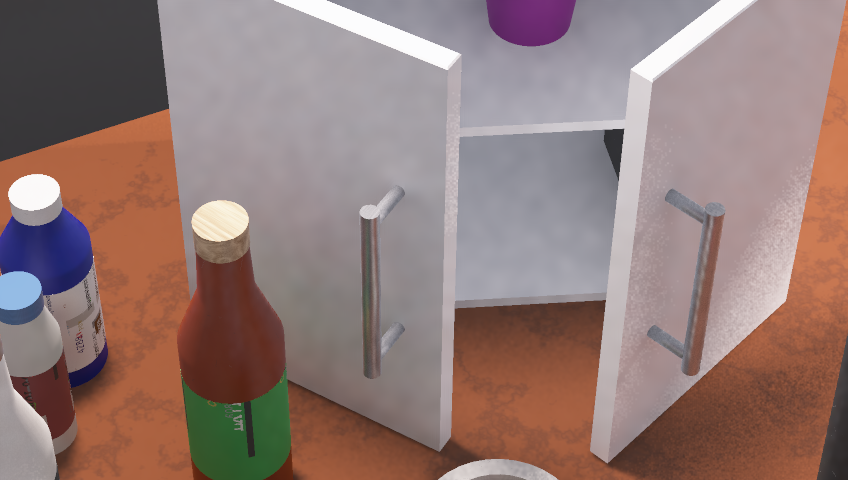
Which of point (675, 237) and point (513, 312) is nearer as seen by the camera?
point (675, 237)

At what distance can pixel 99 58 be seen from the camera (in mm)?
1605

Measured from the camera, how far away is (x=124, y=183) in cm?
144.3

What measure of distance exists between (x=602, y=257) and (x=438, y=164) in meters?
0.309

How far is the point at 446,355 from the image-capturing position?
4.009 ft

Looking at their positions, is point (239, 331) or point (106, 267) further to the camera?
point (106, 267)

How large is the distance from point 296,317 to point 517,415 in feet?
0.506

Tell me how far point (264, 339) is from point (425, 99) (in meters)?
0.170

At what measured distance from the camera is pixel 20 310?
1.190m

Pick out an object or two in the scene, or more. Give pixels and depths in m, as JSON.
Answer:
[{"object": "bottle", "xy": [232, 358], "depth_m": 1.140}]

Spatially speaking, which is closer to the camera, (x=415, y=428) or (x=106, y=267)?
(x=415, y=428)

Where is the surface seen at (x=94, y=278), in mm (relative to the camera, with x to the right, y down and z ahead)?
(-202, 24, 1279)

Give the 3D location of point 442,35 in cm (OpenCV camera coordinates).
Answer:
(1.2, -12.8, 130.5)

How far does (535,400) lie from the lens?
1.313 meters

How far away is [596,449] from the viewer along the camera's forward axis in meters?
1.276

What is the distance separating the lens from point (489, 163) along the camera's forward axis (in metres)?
1.449

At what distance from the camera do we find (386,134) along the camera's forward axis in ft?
3.645

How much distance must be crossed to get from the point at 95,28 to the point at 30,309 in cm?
43.8
